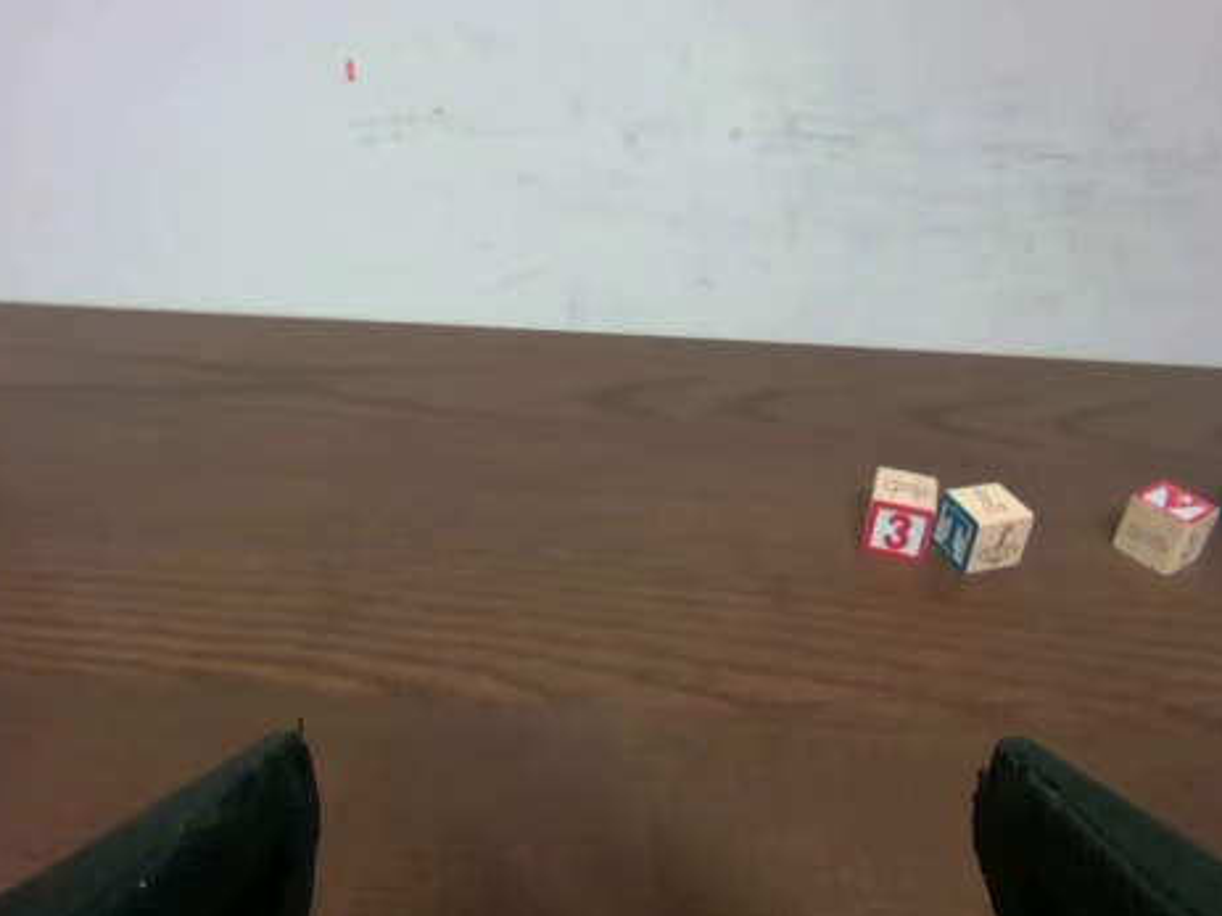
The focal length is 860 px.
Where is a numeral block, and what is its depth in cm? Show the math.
Location: (1167, 518)
Edges: (1145, 565), (1183, 490)
Size in the image = √((1183 - 1145)² + (565 - 490)²) = 84 px
True size ≈ 4.0 cm
Distance = focal length × true size / size in the image = 860 × 4.0 / 84 = 41.0 cm
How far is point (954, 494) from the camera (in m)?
0.401
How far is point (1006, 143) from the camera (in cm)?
53.6
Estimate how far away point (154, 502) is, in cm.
42.2
